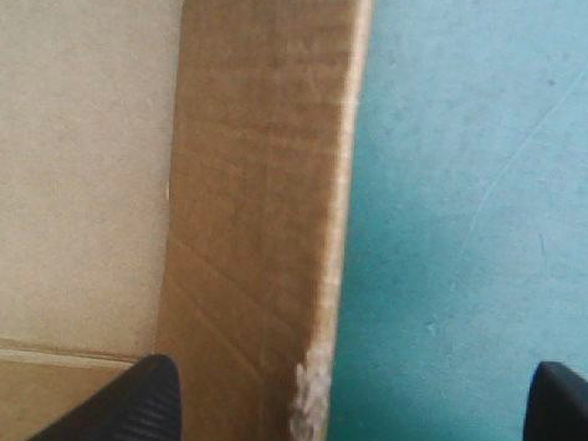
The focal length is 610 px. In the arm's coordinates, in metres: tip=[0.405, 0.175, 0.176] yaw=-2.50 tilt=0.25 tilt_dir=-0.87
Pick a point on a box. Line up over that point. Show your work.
Box: pixel (97, 260)
Spot straight below the gripper: (354, 307)
Gap right in the picture ~ -0.083 m
Gap up in the picture ~ 0.016 m
Picture right, in the arm's axes = (cos(yaw), sin(yaw)) = (cos(-2.50), sin(-2.50)) = (-0.801, -0.598)
Picture up, in the arm's axes = (-sin(yaw), cos(yaw)) = (0.598, -0.801)
Move = gap right * picture right + gap up * picture up = -0.083 * (-0.801, -0.598) + 0.016 * (0.598, -0.801) = (0.076, 0.037) m
Goal = tip + move = (0.405, 0.175) + (0.076, 0.037) = (0.481, 0.212) m
Length of the move = sqrt(0.076**2 + 0.037**2) = 0.085 m
Lined up before moving (within 0.02 m)? 0.085 >= 0.02, so no
